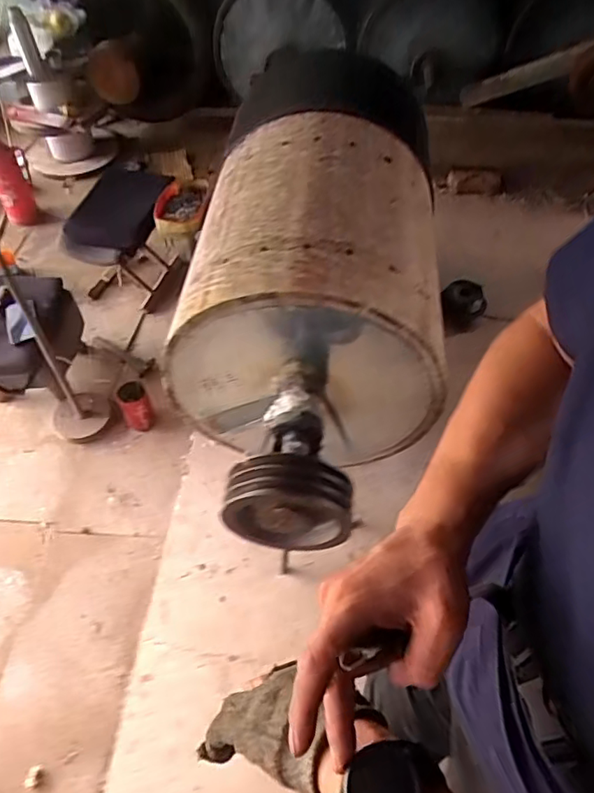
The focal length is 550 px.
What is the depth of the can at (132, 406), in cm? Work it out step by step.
Edge pixels: (126, 382), (146, 431)
Real size ~ 15.7 cm
Size in pixels = sqrt((146 - 126)**2 + (431 - 382)**2) = 53 px
Depth = focal length * real size / size in pixels = 550 * 15.7 / 53 = 162.9 cm
